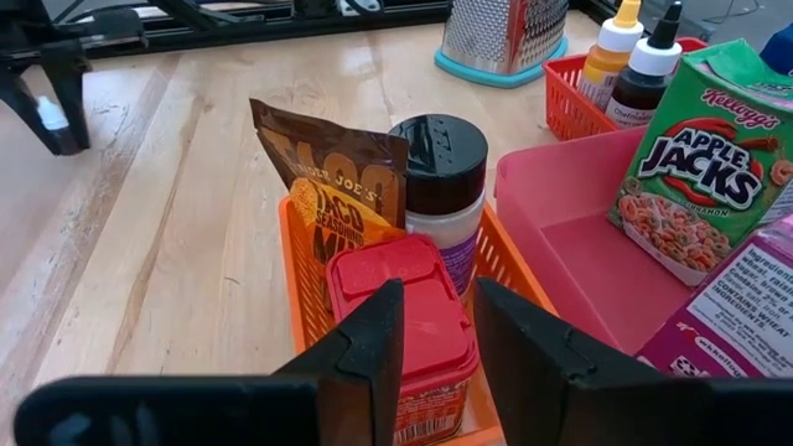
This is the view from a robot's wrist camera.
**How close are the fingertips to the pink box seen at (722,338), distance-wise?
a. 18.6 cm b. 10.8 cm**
b

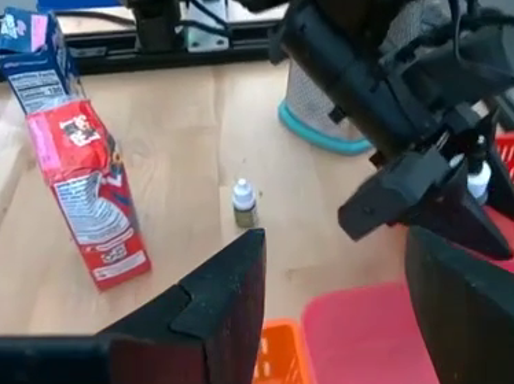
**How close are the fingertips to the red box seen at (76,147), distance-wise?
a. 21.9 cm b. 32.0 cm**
a

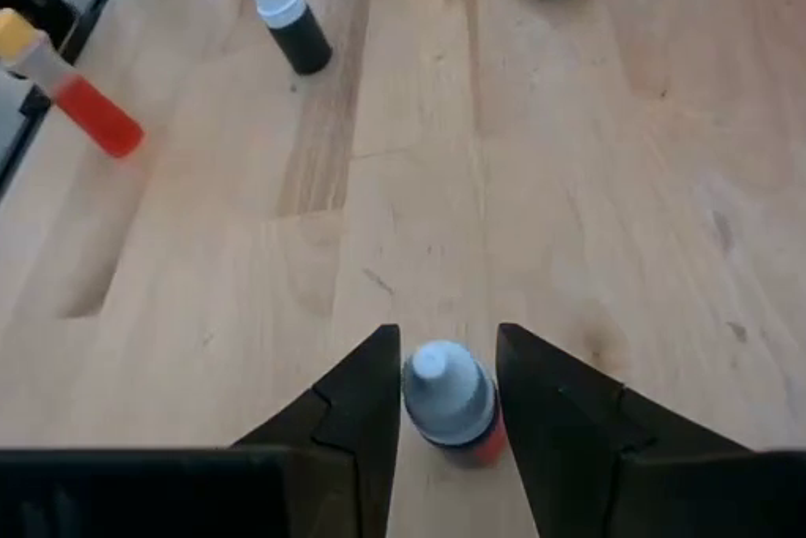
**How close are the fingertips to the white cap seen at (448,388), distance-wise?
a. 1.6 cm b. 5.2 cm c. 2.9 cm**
a

